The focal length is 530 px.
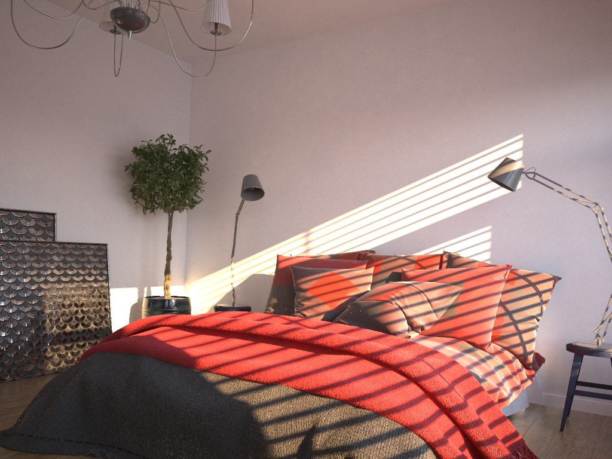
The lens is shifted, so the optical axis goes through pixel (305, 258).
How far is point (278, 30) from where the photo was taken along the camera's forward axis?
4.60 m

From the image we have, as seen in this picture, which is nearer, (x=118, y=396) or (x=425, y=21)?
(x=118, y=396)

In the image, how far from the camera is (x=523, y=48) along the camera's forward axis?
372 cm

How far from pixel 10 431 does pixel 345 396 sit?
6.11ft

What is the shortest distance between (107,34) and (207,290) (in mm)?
2510

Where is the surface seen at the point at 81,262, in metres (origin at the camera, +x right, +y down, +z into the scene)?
(-1.83, 0.03, 4.31)

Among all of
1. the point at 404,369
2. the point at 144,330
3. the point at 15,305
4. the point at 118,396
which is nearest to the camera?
the point at 404,369

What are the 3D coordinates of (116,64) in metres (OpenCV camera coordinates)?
(-1.70, -1.73, 4.74)

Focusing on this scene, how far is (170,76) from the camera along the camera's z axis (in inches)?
207

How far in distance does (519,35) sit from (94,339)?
3.98 m

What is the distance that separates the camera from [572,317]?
353 centimetres

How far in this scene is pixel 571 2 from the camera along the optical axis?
140 inches

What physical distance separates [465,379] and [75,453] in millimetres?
1804

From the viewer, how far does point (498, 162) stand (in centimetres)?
380

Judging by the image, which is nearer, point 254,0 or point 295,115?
point 254,0

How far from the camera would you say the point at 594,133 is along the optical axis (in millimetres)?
3468

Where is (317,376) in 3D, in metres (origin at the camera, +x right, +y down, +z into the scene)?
(0.04, 0.45, 2.02)

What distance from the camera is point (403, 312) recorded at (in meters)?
3.08

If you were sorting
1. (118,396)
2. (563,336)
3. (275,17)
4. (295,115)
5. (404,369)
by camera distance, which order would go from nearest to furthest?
(404,369) → (118,396) → (563,336) → (275,17) → (295,115)

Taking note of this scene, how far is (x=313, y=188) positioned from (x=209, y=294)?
1.57 metres

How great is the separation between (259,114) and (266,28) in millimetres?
771

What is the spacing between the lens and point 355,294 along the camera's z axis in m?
3.63

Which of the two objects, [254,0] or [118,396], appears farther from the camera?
[254,0]
